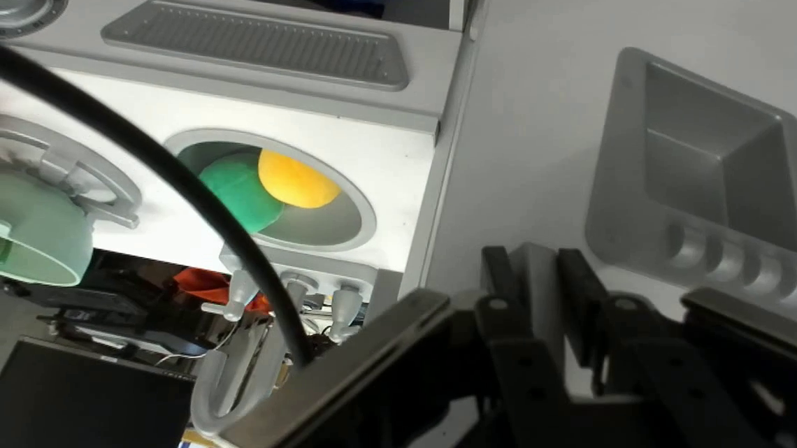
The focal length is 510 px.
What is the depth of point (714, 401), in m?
0.08
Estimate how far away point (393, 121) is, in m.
0.29
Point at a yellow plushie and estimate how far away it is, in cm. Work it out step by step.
Pixel: (296, 184)
Endpoints: (258, 165), (330, 201)
Span in the image = sqrt((330 - 258)^2 + (201 - 165)^2) = 80 px
Physical span: about 5.9 cm
Depth = focal length * physical span / span in the image = 510 * 5.9 / 80 = 37.6 cm
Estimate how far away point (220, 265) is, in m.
0.55
